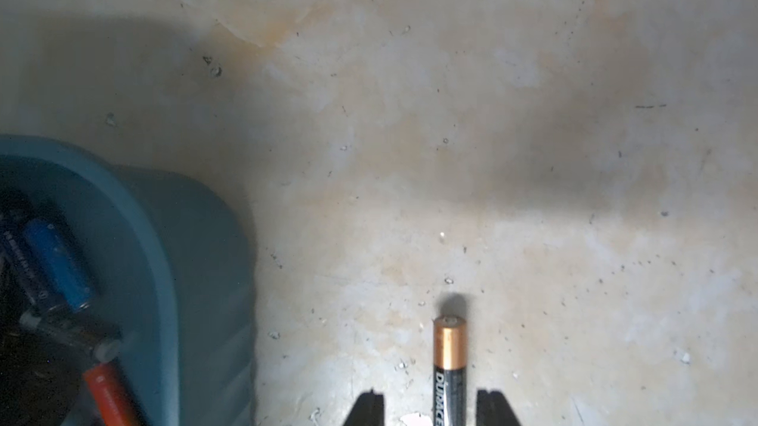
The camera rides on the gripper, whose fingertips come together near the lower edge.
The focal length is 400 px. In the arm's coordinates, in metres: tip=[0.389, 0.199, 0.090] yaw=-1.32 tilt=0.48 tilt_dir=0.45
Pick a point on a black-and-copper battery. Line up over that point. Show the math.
Black-and-copper battery: pixel (449, 327)
Going straight down, the gripper lands at: (439, 326)
Offset right in the picture ~ 0.004 m
Offset up in the picture ~ 0.000 m
Picture right, in the arm's axes = (cos(yaw), sin(yaw)) = (cos(-1.32), sin(-1.32)) = (0.248, -0.969)
Picture up, in the arm's axes = (-sin(yaw), cos(yaw)) = (0.969, 0.248)
Move = offset right * picture right + offset up * picture up = 0.004 * (0.248, -0.969) + 0.000 * (0.969, 0.248) = (0.001, -0.004) m
Goal = tip + move = (0.389, 0.199) + (0.001, -0.004) = (0.390, 0.195) m
Distance to move = sqrt(0.001**2 + (-0.004)**2) = 0.004 m
Lined up before the move (within 0.02 m)? 0.004 < 0.02, so yes
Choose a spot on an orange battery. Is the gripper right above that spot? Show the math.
Orange battery: pixel (104, 379)
Going straight down, the gripper lands at: (439, 326)
Offset right in the picture ~ -0.144 m
Offset up in the picture ~ -0.027 m
Picture right, in the arm's axes = (cos(yaw), sin(yaw)) = (cos(-1.32), sin(-1.32)) = (0.248, -0.969)
Picture up, in the arm's axes = (-sin(yaw), cos(yaw)) = (0.969, 0.248)
Move = offset right * picture right + offset up * picture up = -0.144 * (0.248, -0.969) + (-0.027) * (0.969, 0.248) = (-0.062, 0.133) m
Goal = tip + move = (0.389, 0.199) + (-0.062, 0.133) = (0.327, 0.332) m
Distance to move = sqrt((-0.062)**2 + 0.133**2) = 0.147 m
Lined up (within 0.02 m)? 0.147 >= 0.02, so no
